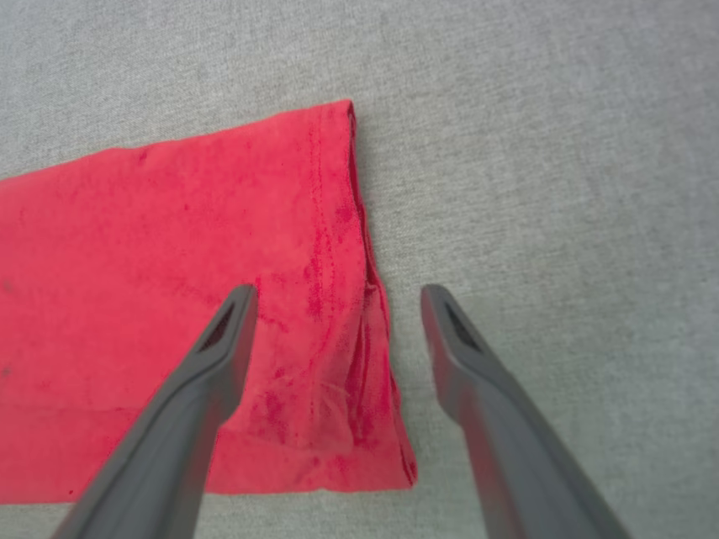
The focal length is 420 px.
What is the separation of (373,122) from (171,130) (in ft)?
0.297

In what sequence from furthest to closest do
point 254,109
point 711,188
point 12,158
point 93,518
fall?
point 12,158 → point 254,109 → point 711,188 → point 93,518

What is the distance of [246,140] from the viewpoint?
0.520 ft

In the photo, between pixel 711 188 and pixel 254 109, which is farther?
pixel 254 109

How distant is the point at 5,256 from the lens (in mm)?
175

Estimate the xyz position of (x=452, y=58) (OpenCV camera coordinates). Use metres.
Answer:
(0.036, -0.082, 0.162)

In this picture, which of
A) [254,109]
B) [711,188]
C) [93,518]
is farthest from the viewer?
[254,109]

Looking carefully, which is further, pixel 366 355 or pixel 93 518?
pixel 366 355

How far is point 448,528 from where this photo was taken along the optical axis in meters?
0.141

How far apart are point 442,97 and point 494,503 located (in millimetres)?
138

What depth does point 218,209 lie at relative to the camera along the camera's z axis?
6.30 inches

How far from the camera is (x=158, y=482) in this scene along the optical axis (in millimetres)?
60

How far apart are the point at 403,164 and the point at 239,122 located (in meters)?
0.073

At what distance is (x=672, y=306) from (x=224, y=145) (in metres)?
0.168

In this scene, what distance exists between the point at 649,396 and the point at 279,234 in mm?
136

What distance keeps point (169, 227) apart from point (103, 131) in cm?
7.1

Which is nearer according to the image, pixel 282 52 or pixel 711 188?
pixel 711 188

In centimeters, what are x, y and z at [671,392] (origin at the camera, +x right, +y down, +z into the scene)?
(9.9, 3.9, 13.4)

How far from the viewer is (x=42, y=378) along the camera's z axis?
0.164 m

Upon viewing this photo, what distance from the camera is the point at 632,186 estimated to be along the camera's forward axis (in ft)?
0.469

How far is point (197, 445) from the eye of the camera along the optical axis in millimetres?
69

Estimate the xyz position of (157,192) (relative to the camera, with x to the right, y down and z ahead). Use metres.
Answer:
(-0.083, -0.032, 0.163)

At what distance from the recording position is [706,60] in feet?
0.478
